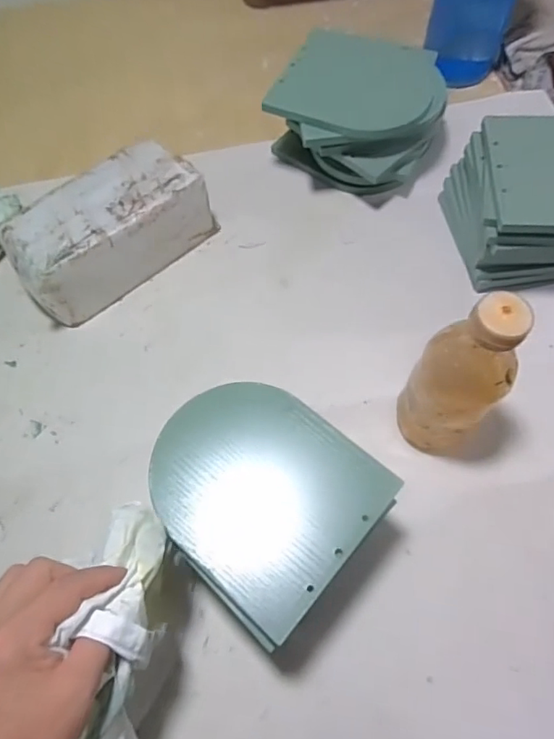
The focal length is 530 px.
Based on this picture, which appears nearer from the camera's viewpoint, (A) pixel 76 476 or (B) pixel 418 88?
(A) pixel 76 476

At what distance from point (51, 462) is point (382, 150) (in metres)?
0.51

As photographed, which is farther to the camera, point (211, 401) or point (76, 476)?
point (76, 476)

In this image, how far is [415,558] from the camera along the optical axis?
498 mm

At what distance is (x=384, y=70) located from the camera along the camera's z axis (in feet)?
2.13

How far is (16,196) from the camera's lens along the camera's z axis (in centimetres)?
66.8

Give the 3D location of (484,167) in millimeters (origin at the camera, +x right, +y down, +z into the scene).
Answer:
(216, -211, 554)

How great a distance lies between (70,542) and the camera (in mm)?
502

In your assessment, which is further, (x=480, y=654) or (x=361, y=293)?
(x=361, y=293)

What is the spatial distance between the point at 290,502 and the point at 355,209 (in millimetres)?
426

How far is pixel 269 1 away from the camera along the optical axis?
874mm

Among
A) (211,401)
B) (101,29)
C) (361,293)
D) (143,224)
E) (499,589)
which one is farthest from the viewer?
(101,29)

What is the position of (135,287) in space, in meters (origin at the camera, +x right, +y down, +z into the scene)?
(-0.168, -0.098, 0.625)

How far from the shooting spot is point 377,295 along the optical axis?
2.053ft

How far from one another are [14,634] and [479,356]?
0.34 meters

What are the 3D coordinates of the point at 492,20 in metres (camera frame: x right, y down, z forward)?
(0.288, -0.466, 0.704)

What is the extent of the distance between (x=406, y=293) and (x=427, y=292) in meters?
0.02

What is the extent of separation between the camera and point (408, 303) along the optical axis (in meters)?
0.62

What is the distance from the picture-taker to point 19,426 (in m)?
0.56

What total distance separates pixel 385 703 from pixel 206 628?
0.16 meters

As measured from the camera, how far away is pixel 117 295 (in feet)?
2.01

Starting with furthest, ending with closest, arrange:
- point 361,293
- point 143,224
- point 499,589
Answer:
point 361,293 → point 143,224 → point 499,589

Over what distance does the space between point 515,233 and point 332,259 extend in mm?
209
